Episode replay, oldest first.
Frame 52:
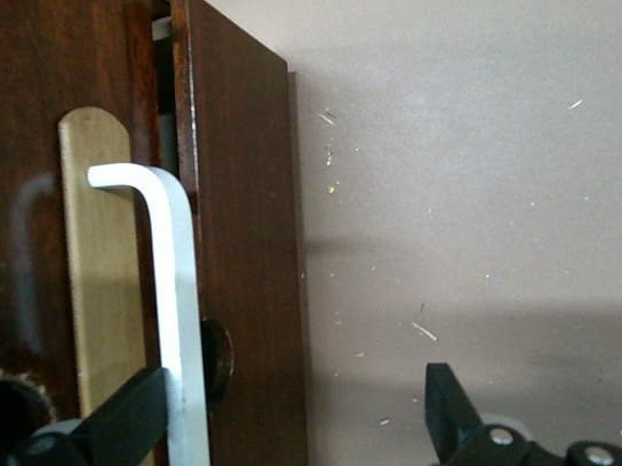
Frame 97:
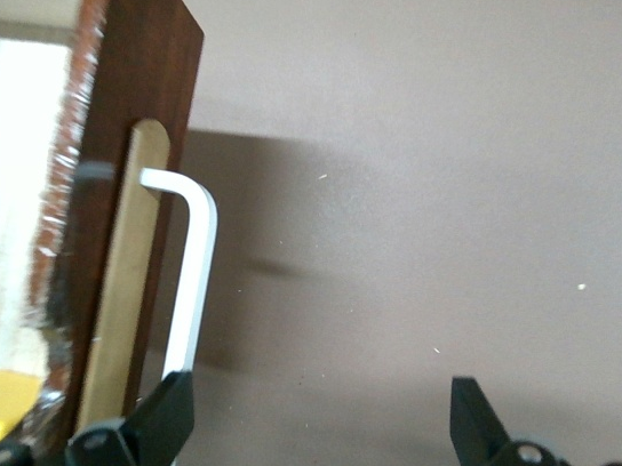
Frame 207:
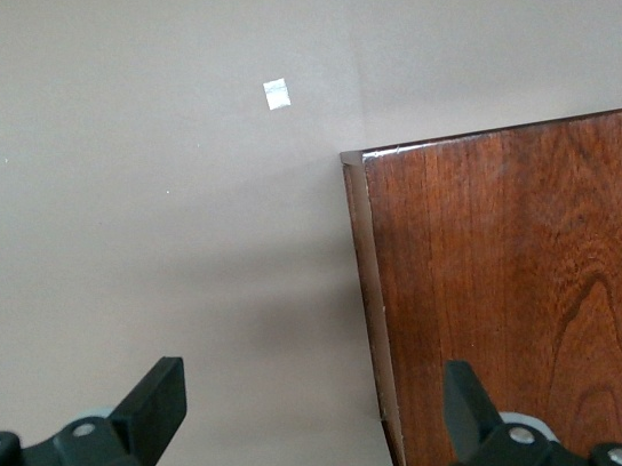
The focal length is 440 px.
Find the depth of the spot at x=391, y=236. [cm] 30.4 centimetres.
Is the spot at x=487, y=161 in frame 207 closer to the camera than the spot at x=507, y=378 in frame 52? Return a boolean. False
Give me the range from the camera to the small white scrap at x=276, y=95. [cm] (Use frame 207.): 48.9 centimetres.
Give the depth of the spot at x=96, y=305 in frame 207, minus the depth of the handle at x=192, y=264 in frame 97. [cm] 37.0 centimetres.
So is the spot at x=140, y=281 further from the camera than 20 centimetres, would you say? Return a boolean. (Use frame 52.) False
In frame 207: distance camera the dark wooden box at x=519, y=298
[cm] 31.5 centimetres.
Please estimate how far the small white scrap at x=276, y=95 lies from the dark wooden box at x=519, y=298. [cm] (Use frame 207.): 32.5 centimetres.
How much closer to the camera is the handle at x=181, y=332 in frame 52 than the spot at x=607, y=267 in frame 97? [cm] 13.7 centimetres.
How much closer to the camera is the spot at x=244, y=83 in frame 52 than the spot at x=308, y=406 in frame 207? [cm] 32.7 centimetres.
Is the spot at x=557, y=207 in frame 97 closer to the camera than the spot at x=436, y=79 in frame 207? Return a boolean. True
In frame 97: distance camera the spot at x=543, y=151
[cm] 29.4 centimetres.
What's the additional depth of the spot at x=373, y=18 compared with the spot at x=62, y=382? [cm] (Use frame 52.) 12.8 centimetres.
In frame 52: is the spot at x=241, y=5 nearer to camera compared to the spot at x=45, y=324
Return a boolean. False
